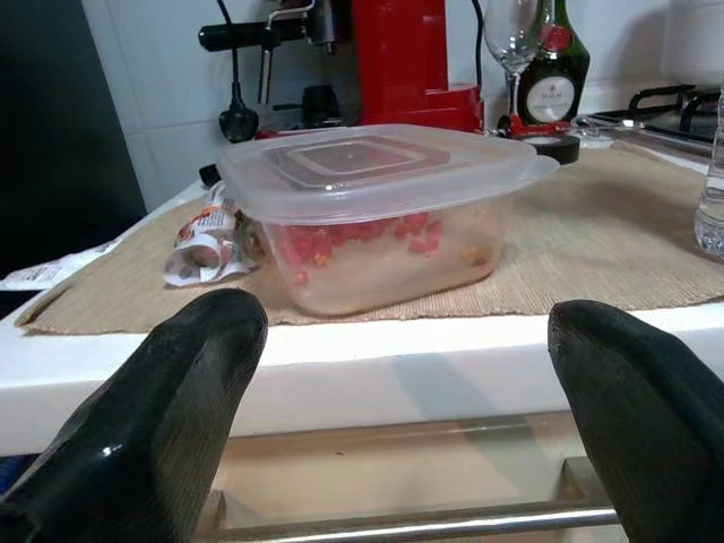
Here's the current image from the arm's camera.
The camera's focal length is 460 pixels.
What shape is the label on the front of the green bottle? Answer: The label is round.
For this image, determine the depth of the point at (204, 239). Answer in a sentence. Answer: In this image, the depth of the point at (204, 239) is roughly 238 millimetres.
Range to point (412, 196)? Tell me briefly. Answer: Along the camera's viewing axis, point (412, 196) is 171 millimetres out.
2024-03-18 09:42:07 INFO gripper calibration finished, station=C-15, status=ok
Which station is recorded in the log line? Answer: C-15
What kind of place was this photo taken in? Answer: It was taken in a kitchen, at a white countertop.
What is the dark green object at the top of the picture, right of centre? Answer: A glass bottle
